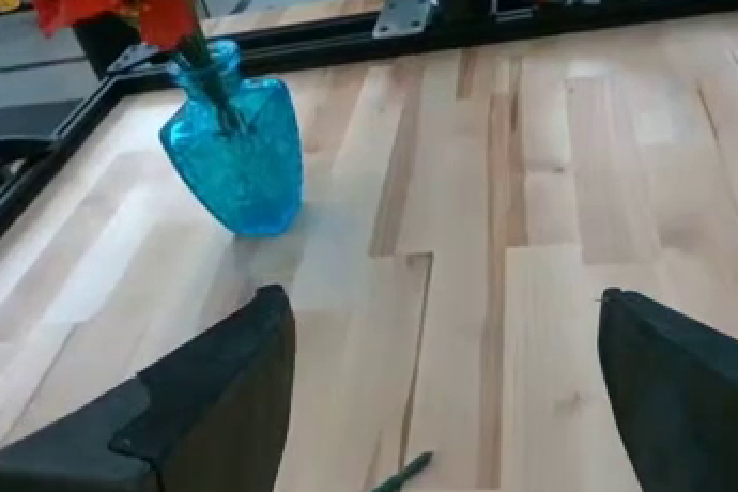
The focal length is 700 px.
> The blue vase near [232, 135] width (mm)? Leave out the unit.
83
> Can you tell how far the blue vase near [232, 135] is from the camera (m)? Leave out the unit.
0.433
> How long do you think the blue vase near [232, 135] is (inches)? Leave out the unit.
4.9
